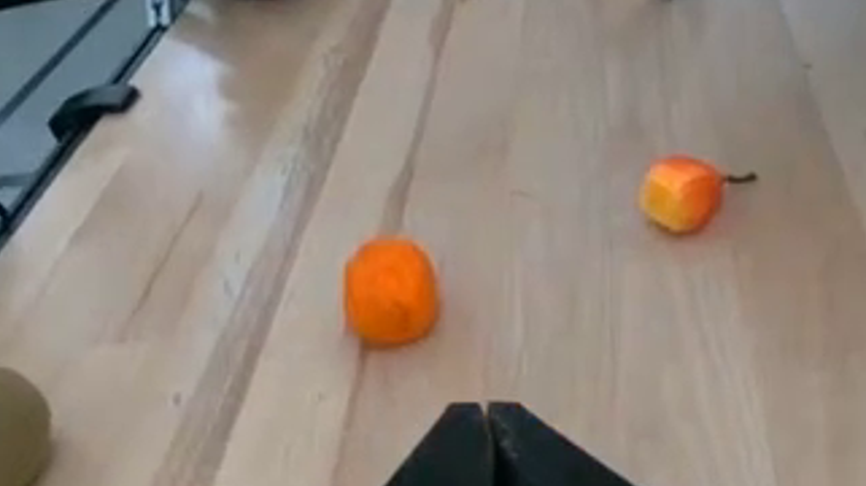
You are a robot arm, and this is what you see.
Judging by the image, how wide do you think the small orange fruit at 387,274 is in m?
0.034 m

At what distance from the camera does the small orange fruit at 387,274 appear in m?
0.332 m

